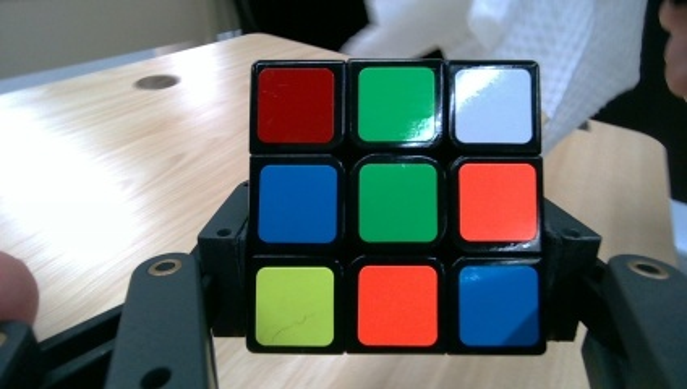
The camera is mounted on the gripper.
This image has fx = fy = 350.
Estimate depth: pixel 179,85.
Maybe 16.5 in.
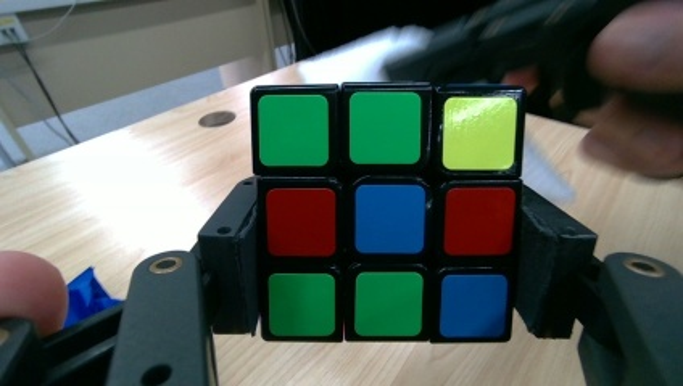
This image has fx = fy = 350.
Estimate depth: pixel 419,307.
Maybe 3.1 in.
